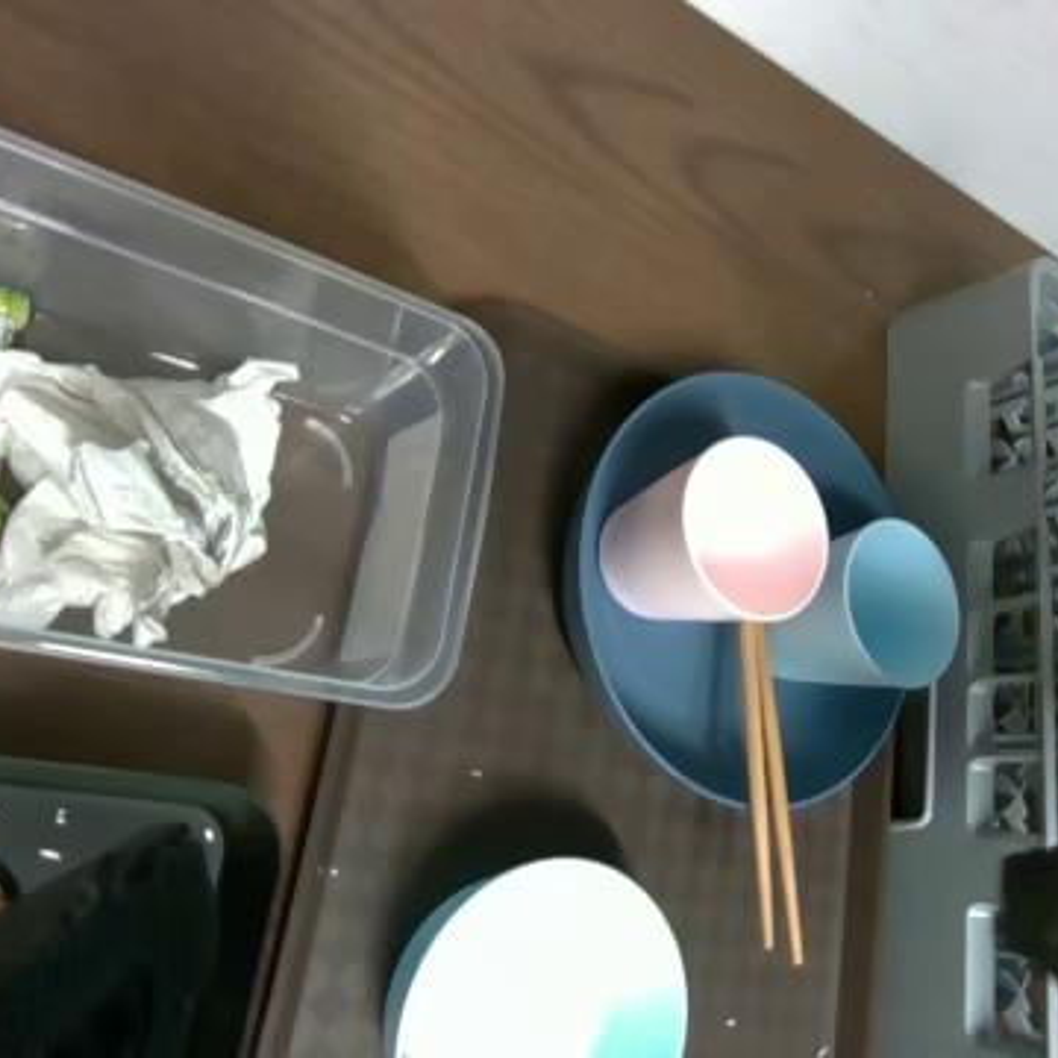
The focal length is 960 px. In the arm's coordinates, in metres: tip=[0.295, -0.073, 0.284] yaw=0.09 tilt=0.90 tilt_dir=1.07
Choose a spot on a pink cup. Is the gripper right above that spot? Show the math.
Pink cup: at (718, 542)
Spot straight below the gripper: (137, 795)
Offset right in the image ≈ 0.191 m
Offset up in the image ≈ 0.101 m
Image right, in the arm's axes = (cos(yaw), sin(yaw)) = (cos(0.09), sin(0.09)) = (0.996, 0.090)
Image up, in the arm's axes = (-sin(yaw), cos(yaw)) = (-0.090, 0.996)
Move = offset right · image right + offset up · image up = 0.191 · (0.996, 0.090) + 0.101 · (-0.090, 0.996) = (0.181, 0.118) m
Target = tip + move = (0.295, -0.073) + (0.181, 0.118) = (0.476, 0.045) m
Distance to move = √(0.181² + 0.118²) = 0.216 m
Lined up (within 0.02 m)? 0.216 ≥ 0.02, so no
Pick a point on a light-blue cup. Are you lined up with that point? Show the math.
Light-blue cup: at (868, 636)
Spot straight below the gripper: (137, 795)
Offset right in the image ≈ 0.294 m
Offset up in the image ≈ 0.073 m
Image right, in the arm's axes = (cos(yaw), sin(yaw)) = (cos(0.09), sin(0.09)) = (0.996, 0.090)
Image up, in the arm's axes = (-sin(yaw), cos(yaw)) = (-0.090, 0.996)
Move = offset right · image right + offset up · image up = 0.294 · (0.996, 0.090) + 0.073 · (-0.090, 0.996) = (0.286, 0.099) m
Target = tip + move = (0.295, -0.073) + (0.286, 0.099) = (0.581, 0.026) m
Distance to move = √(0.286² + 0.099²) = 0.303 m
Lined up (within 0.02 m)? 0.303 ≥ 0.02, so no
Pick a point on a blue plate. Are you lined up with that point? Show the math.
Blue plate: at (659, 665)
Spot straight below the gripper: (137, 795)
Offset right in the image ≈ 0.218 m
Offset up in the image ≈ 0.060 m
Image right, in the arm's axes = (cos(yaw), sin(yaw)) = (cos(0.09), sin(0.09)) = (0.996, 0.090)
Image up, in the arm's axes = (-sin(yaw), cos(yaw)) = (-0.090, 0.996)
Move = offset right · image right + offset up · image up = 0.218 · (0.996, 0.090) + 0.060 · (-0.090, 0.996) = (0.212, 0.079) m
Target = tip + move = (0.295, -0.073) + (0.212, 0.079) = (0.507, 0.006) m
Distance to move = √(0.212² + 0.079²) = 0.226 m
Lined up (within 0.02 m)? 0.226 ≥ 0.02, so no
